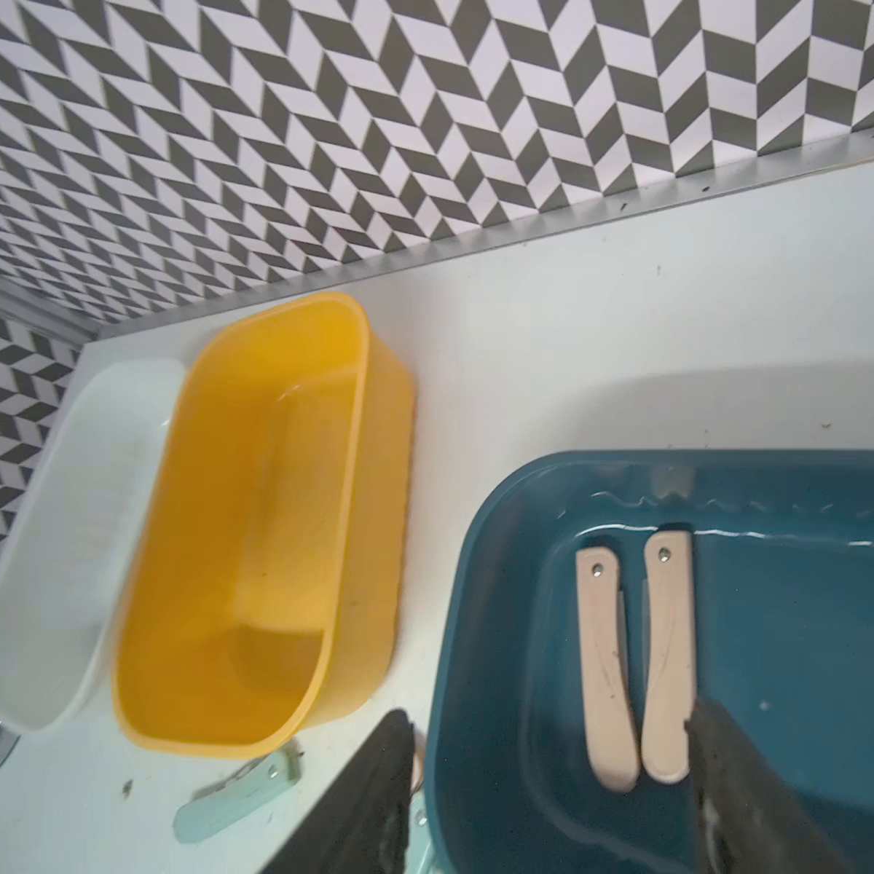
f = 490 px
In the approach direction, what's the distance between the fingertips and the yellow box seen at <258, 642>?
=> 0.169 m forward.
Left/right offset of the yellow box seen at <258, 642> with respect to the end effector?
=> My estimate is 0.164 m left.
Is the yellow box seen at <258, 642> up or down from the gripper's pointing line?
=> Move down.
